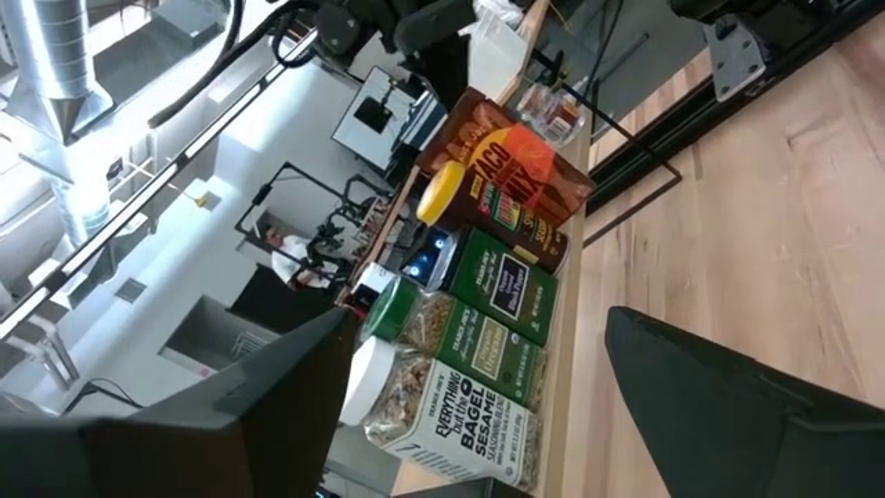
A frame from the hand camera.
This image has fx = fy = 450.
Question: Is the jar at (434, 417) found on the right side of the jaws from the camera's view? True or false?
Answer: false

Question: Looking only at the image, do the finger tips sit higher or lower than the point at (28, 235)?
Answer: lower

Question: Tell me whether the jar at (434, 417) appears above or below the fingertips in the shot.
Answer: below

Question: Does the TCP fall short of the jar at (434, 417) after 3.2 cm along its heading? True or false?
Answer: true

